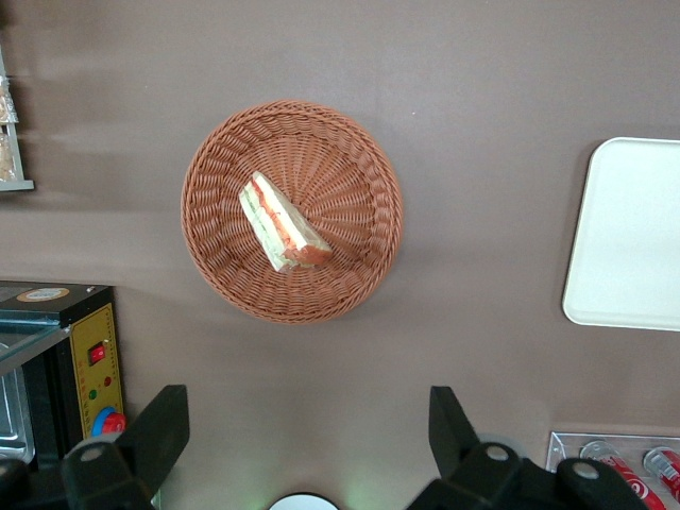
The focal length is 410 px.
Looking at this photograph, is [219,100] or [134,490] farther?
[219,100]

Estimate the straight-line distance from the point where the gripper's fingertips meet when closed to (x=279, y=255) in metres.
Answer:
0.327

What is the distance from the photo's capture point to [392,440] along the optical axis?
2.210 feet

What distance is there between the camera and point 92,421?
59.6 cm

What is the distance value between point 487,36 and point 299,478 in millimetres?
731

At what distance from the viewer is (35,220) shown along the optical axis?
61.4 cm

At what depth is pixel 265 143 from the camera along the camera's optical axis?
563mm

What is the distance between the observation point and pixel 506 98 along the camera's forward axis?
54.2cm

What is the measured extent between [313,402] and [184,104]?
0.485 meters

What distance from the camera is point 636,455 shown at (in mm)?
652

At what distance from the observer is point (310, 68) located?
0.545 metres

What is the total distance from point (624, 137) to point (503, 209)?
17.8 centimetres

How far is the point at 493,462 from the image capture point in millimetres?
100

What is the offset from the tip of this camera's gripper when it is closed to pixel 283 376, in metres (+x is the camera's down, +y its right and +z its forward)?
(0.133, -0.083, 0.492)

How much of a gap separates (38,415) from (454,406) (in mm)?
614

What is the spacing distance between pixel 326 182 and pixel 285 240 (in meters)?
0.127

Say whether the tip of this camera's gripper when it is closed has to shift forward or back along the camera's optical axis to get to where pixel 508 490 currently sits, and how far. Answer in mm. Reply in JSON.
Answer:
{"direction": "back", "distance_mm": 71}

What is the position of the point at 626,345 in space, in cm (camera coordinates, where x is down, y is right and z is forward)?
(12.8, 42.7, 61.6)

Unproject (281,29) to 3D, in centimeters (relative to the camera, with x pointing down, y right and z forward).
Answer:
(-30.2, -8.1, 53.5)

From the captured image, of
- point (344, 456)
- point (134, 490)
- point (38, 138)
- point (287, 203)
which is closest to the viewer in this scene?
point (134, 490)

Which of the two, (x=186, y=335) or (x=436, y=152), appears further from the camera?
(x=186, y=335)

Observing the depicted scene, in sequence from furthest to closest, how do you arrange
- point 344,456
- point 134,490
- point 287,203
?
point 344,456
point 287,203
point 134,490

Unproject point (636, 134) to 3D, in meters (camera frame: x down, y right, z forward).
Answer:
(-0.168, 0.391, 0.544)

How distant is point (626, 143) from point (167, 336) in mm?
718

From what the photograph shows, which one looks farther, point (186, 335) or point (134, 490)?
point (186, 335)

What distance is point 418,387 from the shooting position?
0.649 m

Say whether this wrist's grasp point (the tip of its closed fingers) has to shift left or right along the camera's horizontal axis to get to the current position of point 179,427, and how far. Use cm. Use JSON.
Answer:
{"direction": "left", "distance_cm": 4.4}
